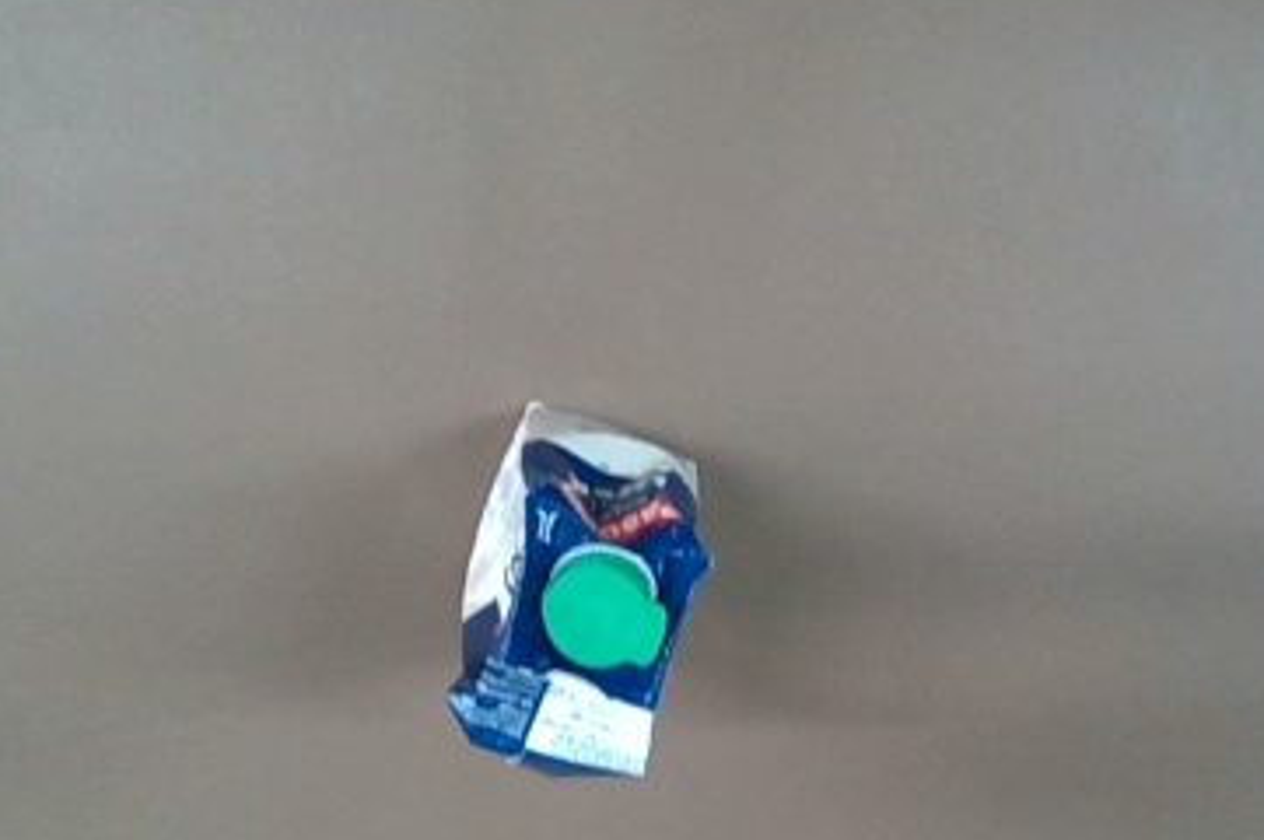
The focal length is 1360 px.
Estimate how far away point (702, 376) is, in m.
0.566
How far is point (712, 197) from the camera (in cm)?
55.3
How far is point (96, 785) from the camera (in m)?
0.587
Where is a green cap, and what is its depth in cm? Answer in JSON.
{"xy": [603, 614], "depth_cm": 38.1}
